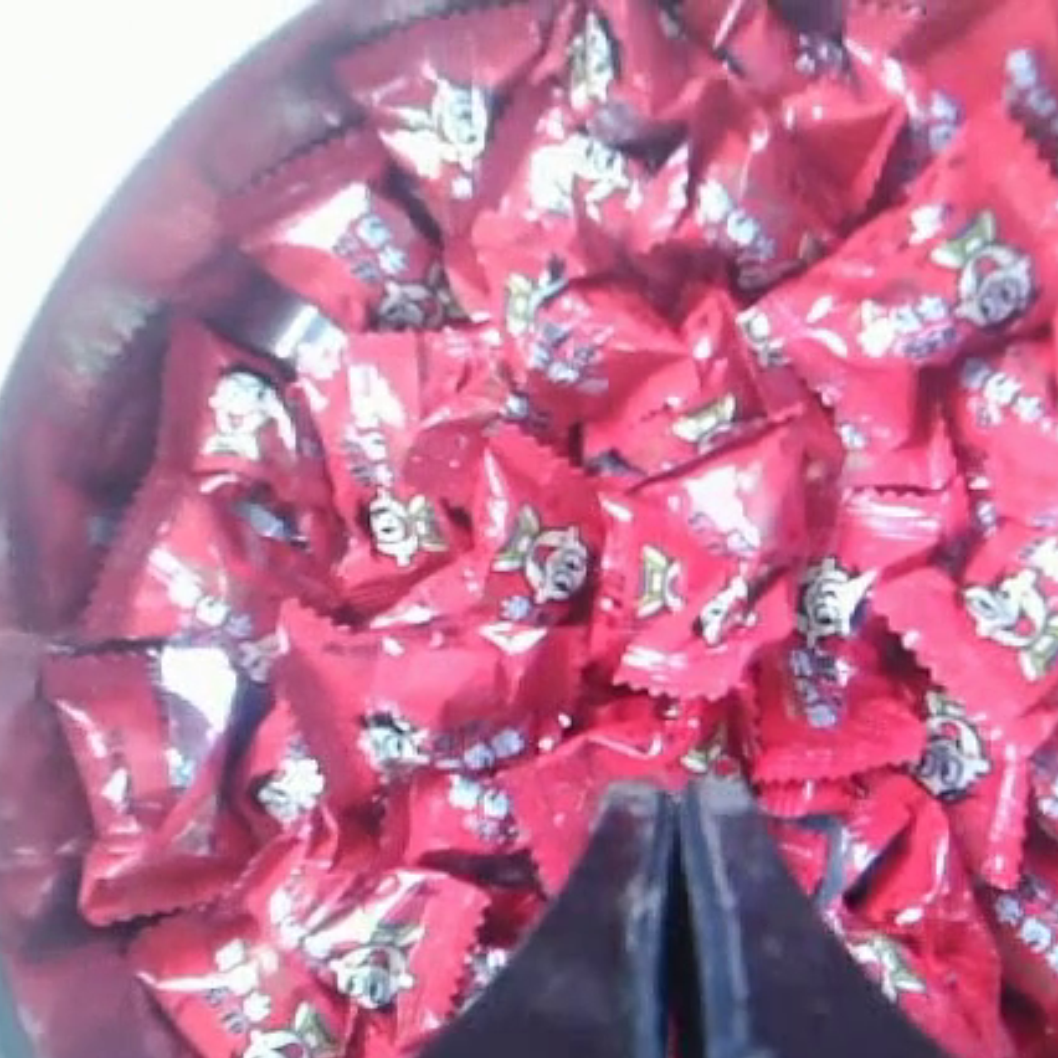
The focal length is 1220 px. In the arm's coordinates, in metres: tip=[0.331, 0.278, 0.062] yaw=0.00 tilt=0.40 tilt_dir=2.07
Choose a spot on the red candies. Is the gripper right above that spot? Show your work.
Red candies: at (937, 473)
Going straight down, the gripper lands at: (750, 764)
Gap right in the picture ≈ 0.025 m
Gap up in the picture ≈ 0.042 m
Picture right, in the arm's axes = (cos(yaw), sin(yaw)) = (cos(0.00), sin(0.00)) = (1.000, 0.000)
Picture up, in the arm's axes = (-sin(yaw), cos(yaw)) = (0.000, 1.000)
Move = gap right × picture right + gap up × picture up = 0.025 × (1.000, 0.000) + 0.042 × (0.000, 1.000) = (0.025, 0.042) m
New position = tip + move = (0.331, 0.278) + (0.025, 0.042) = (0.356, 0.320) m
Distance to move = √(0.025² + 0.042²) = 0.049 m
Lined up (within 0.02 m)? 0.049 ≥ 0.02, so no
